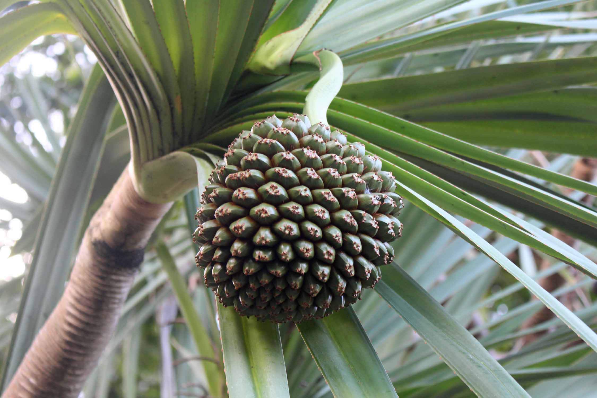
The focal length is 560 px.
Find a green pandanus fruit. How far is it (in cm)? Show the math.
Pixel: (295, 221)
Endpoints: (218, 298), (363, 146)
Size in pixels = √((363 - 218)² + (298 - 146)²) = 210 px
True size ≈ 17.0 cm
Depth = focal length · true size / size in pixels = 560 · 17.0 / 210 = 45.3 cm
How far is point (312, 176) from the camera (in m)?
0.456
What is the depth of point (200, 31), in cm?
55.3
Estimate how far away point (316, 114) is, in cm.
47.5
